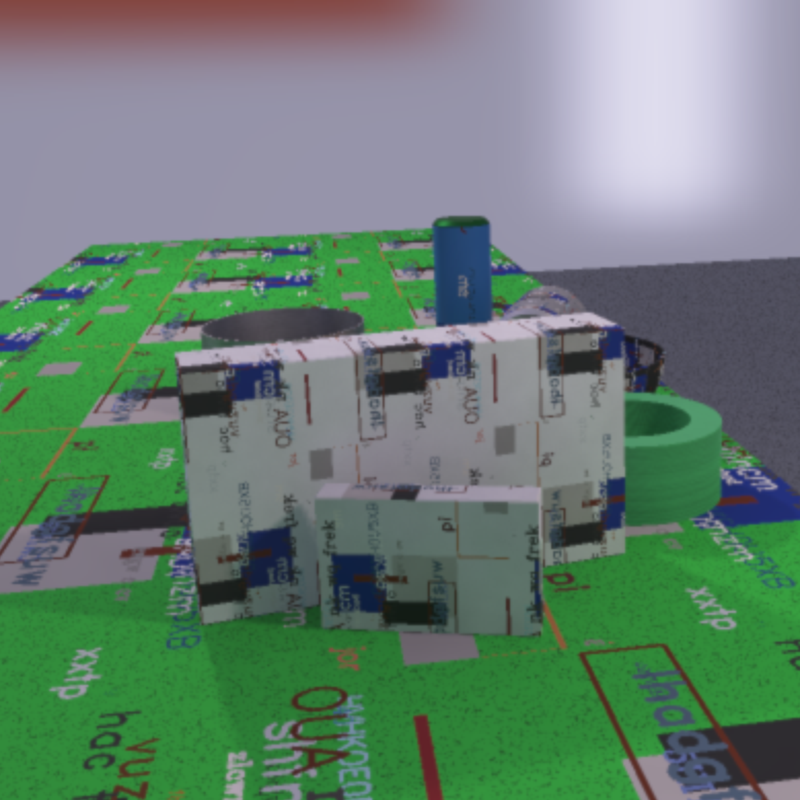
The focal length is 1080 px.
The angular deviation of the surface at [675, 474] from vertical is 0°.
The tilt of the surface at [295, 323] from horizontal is 90°.
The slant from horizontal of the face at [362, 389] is 90°.
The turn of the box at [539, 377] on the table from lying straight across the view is 14°.
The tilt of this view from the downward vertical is 74°.
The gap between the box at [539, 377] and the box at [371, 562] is 0.8 centimetres.
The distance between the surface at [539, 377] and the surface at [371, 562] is 12.6 centimetres.
